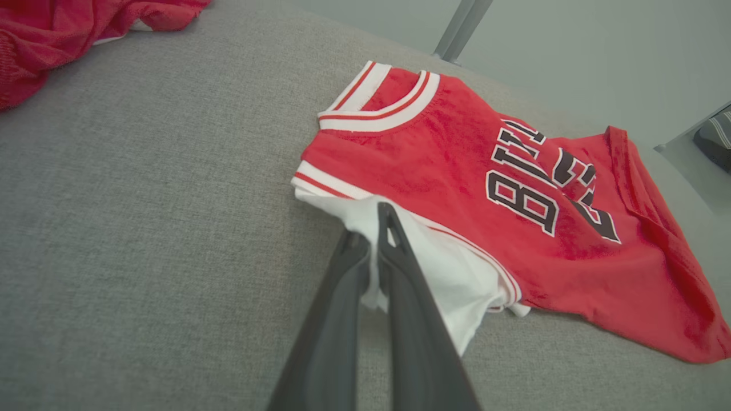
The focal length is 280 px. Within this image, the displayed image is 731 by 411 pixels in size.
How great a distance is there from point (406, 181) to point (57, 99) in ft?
0.725

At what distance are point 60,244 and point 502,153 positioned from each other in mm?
281

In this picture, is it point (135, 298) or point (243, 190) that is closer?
point (135, 298)

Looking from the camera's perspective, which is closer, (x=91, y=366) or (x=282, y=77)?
(x=91, y=366)

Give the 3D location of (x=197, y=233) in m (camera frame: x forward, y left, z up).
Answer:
(0.145, 0.088, -0.019)

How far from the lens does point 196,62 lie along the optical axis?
208 mm

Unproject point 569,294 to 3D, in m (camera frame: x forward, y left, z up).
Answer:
(0.195, -0.147, -0.070)

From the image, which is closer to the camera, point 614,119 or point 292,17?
point 292,17

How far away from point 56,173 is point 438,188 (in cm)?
22.0

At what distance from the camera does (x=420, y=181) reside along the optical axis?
194mm

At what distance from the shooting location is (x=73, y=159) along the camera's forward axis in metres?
0.143

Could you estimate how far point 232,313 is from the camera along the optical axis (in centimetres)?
13.3

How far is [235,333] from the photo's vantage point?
0.130m

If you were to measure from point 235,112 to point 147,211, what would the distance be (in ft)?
0.286

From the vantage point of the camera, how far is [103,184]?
0.142m

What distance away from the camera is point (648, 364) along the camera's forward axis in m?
0.199

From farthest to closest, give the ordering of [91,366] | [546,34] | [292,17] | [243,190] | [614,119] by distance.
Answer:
[614,119], [546,34], [292,17], [243,190], [91,366]

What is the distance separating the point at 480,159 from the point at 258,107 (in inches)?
6.90

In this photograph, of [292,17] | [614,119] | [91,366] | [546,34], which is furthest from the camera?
[614,119]

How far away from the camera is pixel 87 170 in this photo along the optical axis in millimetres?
142

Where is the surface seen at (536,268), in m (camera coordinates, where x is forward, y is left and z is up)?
(0.190, -0.119, -0.049)

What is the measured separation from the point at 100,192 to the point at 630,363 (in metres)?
0.360

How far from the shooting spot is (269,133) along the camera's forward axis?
192 millimetres
